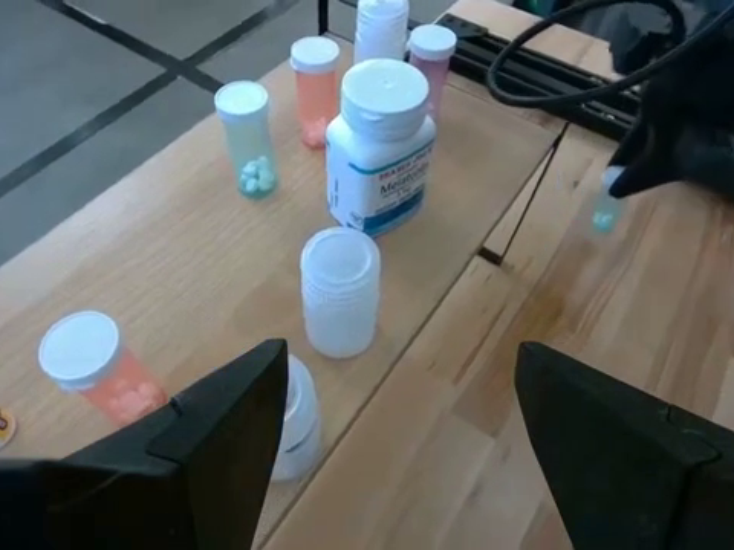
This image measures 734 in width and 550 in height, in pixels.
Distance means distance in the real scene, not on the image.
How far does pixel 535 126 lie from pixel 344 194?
160 mm

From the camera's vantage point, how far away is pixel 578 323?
1.379 ft

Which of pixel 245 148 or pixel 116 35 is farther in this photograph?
pixel 116 35

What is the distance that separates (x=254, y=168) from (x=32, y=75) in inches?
83.35

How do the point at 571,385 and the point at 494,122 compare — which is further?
the point at 494,122

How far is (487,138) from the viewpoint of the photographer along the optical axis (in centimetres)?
32.6

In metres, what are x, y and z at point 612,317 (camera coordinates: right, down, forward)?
(0.211, 0.036, 0.424)

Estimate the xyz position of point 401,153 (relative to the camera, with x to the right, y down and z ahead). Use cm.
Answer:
(1.6, -5.7, 23.4)

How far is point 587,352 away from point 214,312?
0.305 m

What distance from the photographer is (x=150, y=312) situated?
24.8 cm

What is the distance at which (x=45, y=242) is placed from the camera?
0.267 metres

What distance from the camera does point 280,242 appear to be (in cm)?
27.4

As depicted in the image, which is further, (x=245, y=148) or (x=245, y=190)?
(x=245, y=190)

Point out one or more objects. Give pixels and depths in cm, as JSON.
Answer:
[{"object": "pale green vial", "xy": [245, 135], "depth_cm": 25.8}, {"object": "white cap", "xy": [340, 255], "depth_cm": 19.7}, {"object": "blue label", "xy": [398, 190], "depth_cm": 25.5}, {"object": "shelf", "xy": [395, 291], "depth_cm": 26.0}, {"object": "orange vial", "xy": [314, 89], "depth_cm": 28.2}]

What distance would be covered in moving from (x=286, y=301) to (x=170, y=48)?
212.3cm

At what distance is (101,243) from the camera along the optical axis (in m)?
0.269

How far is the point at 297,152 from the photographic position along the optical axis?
31.4 centimetres

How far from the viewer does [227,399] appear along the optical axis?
75 millimetres
